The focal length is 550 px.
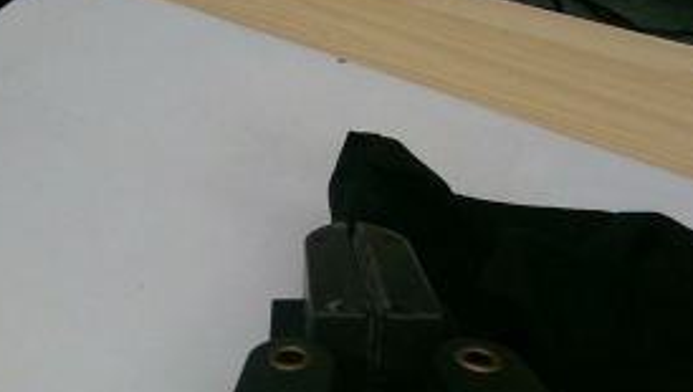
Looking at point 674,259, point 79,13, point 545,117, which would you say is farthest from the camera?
point 79,13

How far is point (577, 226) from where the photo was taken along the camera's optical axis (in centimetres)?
18.1

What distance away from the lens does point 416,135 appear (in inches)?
8.43

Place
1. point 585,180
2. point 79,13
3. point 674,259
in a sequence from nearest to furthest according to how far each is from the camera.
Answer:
point 674,259 < point 585,180 < point 79,13

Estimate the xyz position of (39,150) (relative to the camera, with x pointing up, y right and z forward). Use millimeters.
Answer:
(20, -134, 230)

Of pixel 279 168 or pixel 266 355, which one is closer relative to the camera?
pixel 266 355

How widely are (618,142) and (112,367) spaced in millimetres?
208

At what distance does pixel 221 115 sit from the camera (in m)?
0.23

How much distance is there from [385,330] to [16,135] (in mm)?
228

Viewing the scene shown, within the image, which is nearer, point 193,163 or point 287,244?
point 287,244

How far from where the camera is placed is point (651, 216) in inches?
7.11

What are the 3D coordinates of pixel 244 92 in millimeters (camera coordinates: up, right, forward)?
(45, -45, 239)

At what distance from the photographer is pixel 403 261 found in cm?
9.5

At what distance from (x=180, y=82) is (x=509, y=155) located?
145 mm

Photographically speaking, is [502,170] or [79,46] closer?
[502,170]

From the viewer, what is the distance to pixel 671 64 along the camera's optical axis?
256mm

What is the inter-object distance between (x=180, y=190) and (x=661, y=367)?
162 mm

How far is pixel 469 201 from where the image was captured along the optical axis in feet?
0.62

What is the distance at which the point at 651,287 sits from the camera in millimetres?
164

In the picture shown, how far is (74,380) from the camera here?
163 mm

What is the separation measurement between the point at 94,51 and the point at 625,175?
0.790 feet

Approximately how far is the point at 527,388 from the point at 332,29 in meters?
0.26

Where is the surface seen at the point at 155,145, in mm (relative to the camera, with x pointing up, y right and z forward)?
(21, -80, 224)
